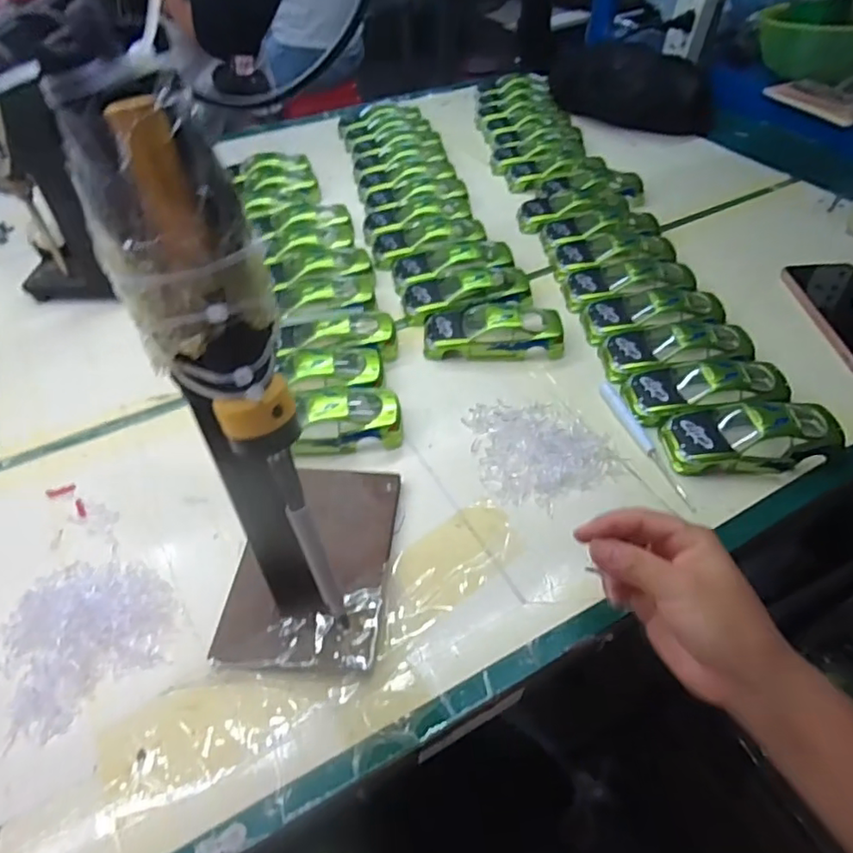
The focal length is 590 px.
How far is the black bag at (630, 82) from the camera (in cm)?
84.4
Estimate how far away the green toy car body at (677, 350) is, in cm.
52.1
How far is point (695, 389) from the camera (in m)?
0.474
